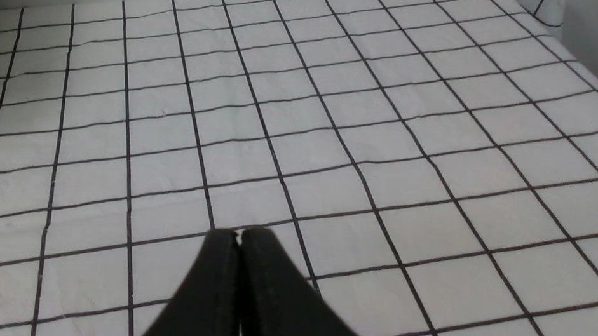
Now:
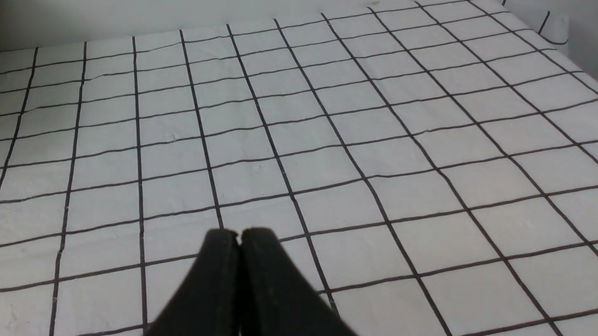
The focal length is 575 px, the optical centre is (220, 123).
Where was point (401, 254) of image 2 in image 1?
[387, 243]
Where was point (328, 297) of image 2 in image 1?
[313, 284]
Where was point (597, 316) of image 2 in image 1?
[575, 314]
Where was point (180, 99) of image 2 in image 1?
[170, 71]
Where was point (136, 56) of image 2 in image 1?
[125, 22]
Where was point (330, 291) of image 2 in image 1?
[316, 278]
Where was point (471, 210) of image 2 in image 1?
[458, 201]
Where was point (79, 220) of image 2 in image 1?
[65, 195]
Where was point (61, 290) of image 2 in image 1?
[46, 268]
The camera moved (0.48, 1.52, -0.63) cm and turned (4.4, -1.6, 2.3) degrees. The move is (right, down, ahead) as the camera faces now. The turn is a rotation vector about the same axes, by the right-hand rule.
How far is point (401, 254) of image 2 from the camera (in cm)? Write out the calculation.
In image 1: (387, 243)
Lens distortion: small
Corrected for the turn = (387, 243) rotated by (-4.4, 1.6, -2.3) degrees = (414, 284)
Disparity in y = 284 - 254 = 30 px
Pixels from centre = 284 - 123 = 161 px
Depth = (focal length · move down - pixels from centre · move ahead) / disparity = (575 · 1.52 - 161 · (-0.63)) / 30 = (874 - (-101.43)) / 30 = 975.43 / 30 = 32.5 cm
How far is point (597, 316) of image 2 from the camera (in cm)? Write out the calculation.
In image 1: (575, 314)
Lens distortion: small
Corrected for the turn = (575, 314) rotated by (-4.4, 1.6, -2.3) degrees = (617, 353)
Disparity in y = 353 - 316 = 37 px
Pixels from centre = 353 - 123 = 230 px
Depth = (focal length · move down - pixels from centre · move ahead) / disparity = (575 · 1.52 - 230 · (-0.63)) / 37 = (874 - (-144.9)) / 37 = 1018.9 / 37 = 27.5 cm
